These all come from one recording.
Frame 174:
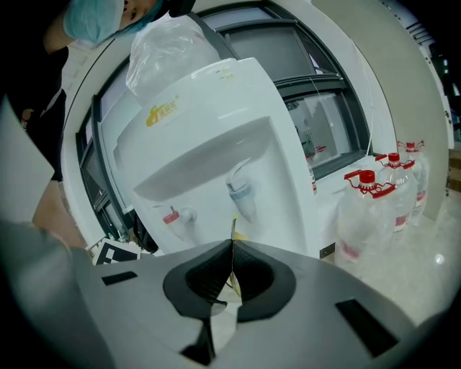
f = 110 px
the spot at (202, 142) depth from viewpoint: 5.4in.
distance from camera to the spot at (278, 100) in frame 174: 4.8in.
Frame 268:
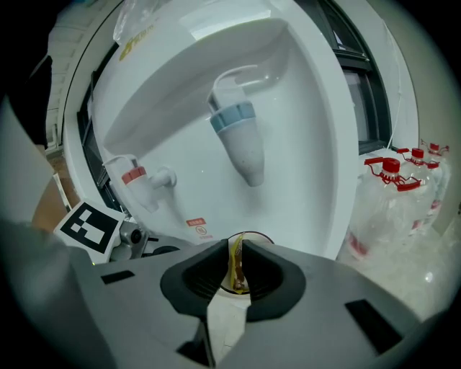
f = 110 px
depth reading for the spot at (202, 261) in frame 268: 2.6in.
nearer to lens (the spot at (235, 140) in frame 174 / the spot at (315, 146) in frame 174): The spot at (235, 140) in frame 174.
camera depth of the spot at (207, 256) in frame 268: 2.8in.
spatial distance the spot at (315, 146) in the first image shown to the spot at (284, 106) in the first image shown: 58.0in.
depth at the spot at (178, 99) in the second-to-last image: 4.9in.
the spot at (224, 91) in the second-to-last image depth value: 4.7in.
